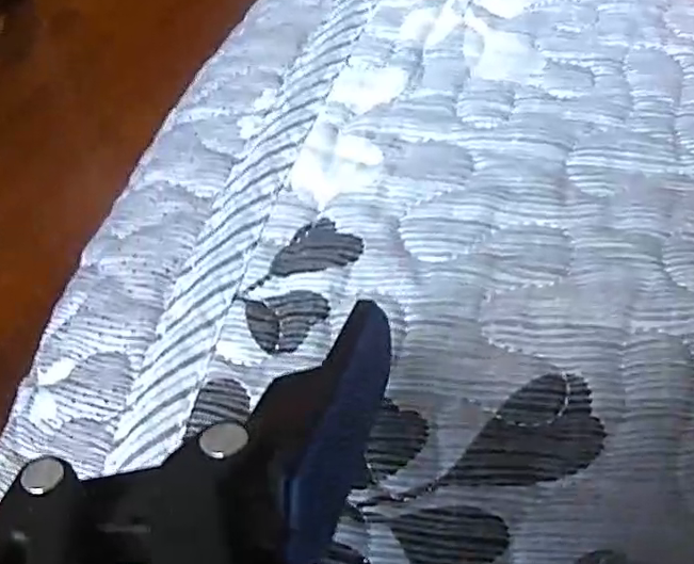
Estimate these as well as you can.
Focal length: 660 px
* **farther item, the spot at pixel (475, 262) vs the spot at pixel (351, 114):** The spot at pixel (351, 114).
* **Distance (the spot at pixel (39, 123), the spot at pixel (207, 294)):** 1004 mm.
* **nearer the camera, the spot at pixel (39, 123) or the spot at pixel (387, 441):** The spot at pixel (387, 441).
